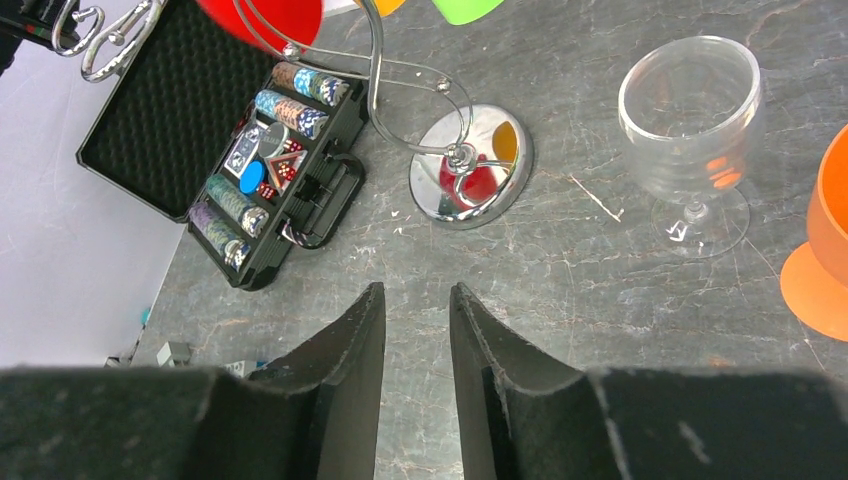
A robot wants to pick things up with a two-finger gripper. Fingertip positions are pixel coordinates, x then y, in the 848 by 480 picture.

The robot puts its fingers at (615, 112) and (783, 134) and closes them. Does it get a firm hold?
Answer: Yes

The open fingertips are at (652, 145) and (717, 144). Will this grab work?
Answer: No

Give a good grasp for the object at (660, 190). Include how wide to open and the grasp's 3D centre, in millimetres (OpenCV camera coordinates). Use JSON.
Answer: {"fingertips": [[601, 141], [786, 105]], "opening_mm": 84, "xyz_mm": [140, -62, 228]}

